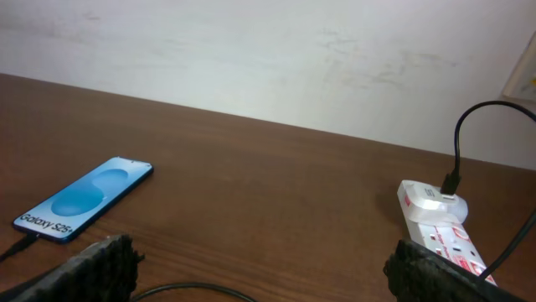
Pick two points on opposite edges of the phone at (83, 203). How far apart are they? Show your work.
Real size ≈ 15.9 cm
Edge pixels: (37, 233), (147, 162)
Size in pixels = sqrt((147 - 37)^2 + (233 - 162)^2) = 131 px
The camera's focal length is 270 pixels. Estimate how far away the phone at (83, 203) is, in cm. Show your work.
Distance = focal length * real size / size in pixels = 270 * 15.9 / 131 = 32.8 cm
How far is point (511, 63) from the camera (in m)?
0.50
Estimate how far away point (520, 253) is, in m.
0.35
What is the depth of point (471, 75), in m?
0.52
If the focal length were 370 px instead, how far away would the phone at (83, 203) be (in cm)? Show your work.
Distance = focal length * real size / size in pixels = 370 * 15.9 / 131 = 44.9 cm
